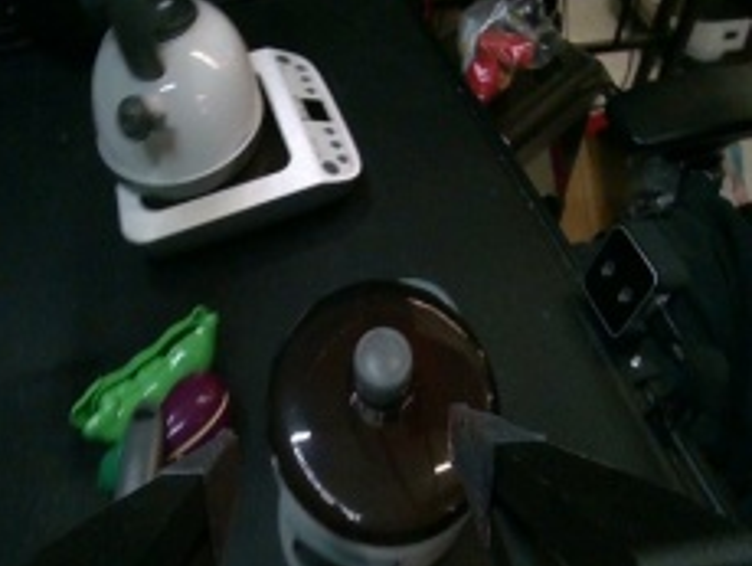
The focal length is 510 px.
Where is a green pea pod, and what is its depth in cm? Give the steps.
Pixel: (102, 413)
Edges: (135, 357), (166, 395)
Span in pixels = sqrt((166 - 135)^2 + (395 - 357)^2) = 49 px
Real span: about 3.1 cm
Depth = focal length * real span / span in pixels = 510 * 3.1 / 49 = 32.3 cm
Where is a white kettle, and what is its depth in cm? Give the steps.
Pixel: (178, 109)
Edges: (96, 68), (253, 68)
Span in pixels = 253 - 96 = 157 px
Real span: about 11.2 cm
Depth = focal length * real span / span in pixels = 510 * 11.2 / 157 = 36.4 cm
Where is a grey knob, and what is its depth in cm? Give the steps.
Pixel: (380, 354)
Edges: (354, 368), (410, 368)
Span in pixels = 410 - 354 = 56 px
Real span: about 2.6 cm
Depth = focal length * real span / span in pixels = 510 * 2.6 / 56 = 23.7 cm
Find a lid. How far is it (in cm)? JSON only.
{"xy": [364, 387], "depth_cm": 23.5}
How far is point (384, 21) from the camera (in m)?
0.566
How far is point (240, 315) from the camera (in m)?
0.373
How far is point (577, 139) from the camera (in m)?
1.046
